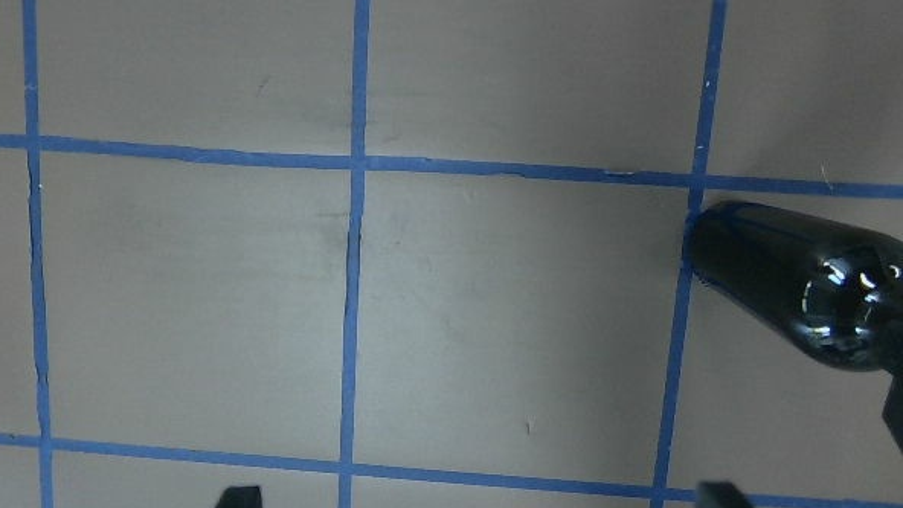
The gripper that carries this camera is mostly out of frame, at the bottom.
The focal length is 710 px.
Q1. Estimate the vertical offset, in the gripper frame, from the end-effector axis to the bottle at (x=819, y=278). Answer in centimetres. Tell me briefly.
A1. You'd move 2.2 cm up.

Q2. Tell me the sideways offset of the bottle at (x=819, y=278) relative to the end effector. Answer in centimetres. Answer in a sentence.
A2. The TCP must translate sideways to align with the bottle at (x=819, y=278), by 18.6 cm to the right.

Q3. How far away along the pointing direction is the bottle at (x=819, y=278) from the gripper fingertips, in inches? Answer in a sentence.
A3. Measured along the approach axis, the fingertips are short of the bottle at (x=819, y=278) by 7.5 in.

